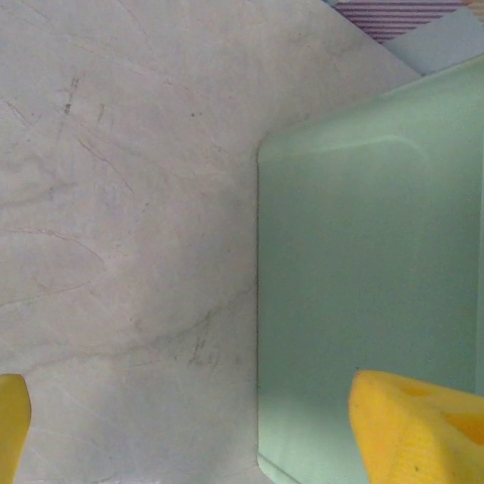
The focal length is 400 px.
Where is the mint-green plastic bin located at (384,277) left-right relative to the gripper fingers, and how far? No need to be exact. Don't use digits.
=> Twelve centimetres right
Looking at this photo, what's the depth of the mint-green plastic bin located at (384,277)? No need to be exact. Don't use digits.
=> Twenty-three centimetres
